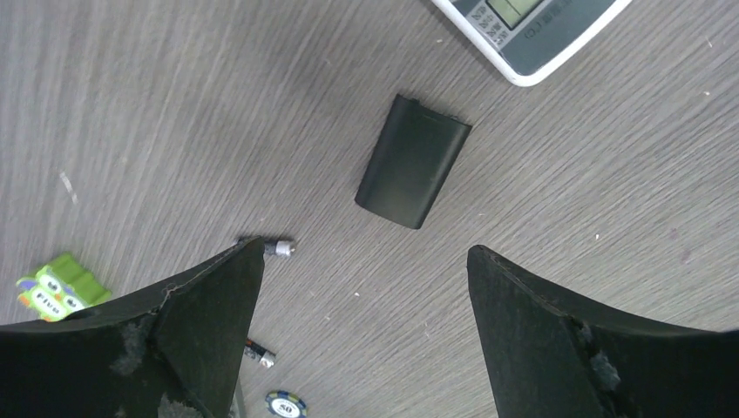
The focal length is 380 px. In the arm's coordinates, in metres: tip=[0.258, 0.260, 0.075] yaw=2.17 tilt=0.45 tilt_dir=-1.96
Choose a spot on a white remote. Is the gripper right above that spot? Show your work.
White remote: pixel (532, 30)
Where the gripper would land: (393, 193)
Offset right in the picture ~ 0.053 m
Offset up in the picture ~ 0.079 m
Picture right, in the arm's axes = (cos(yaw), sin(yaw)) = (cos(2.17), sin(2.17)) = (-0.564, 0.826)
Picture up, in the arm's axes = (-sin(yaw), cos(yaw)) = (-0.826, -0.564)
Move = offset right * picture right + offset up * picture up = 0.053 * (-0.564, 0.826) + 0.079 * (-0.826, -0.564) = (-0.095, -0.001) m
New position = tip + move = (0.258, 0.260) + (-0.095, -0.001) = (0.163, 0.259) m
Distance to move = sqrt((-0.095)**2 + (-0.001)**2) = 0.095 m
Lined up (within 0.02 m)? 0.095 >= 0.02, so no
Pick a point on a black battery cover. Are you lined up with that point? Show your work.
Black battery cover: pixel (413, 160)
Where the gripper would land: (393, 193)
Offset right in the picture ~ 0.009 m
Offset up in the picture ~ 0.018 m
Picture right, in the arm's axes = (cos(yaw), sin(yaw)) = (cos(2.17), sin(2.17)) = (-0.564, 0.826)
Picture up, in the arm's axes = (-sin(yaw), cos(yaw)) = (-0.826, -0.564)
Move = offset right * picture right + offset up * picture up = 0.009 * (-0.564, 0.826) + 0.018 * (-0.826, -0.564) = (-0.020, -0.003) m
New position = tip + move = (0.258, 0.260) + (-0.020, -0.003) = (0.238, 0.257) m
Distance to move = sqrt((-0.020)**2 + (-0.003)**2) = 0.02022 m
Lined up (within 0.02 m)? 0.02022 >= 0.02, so no
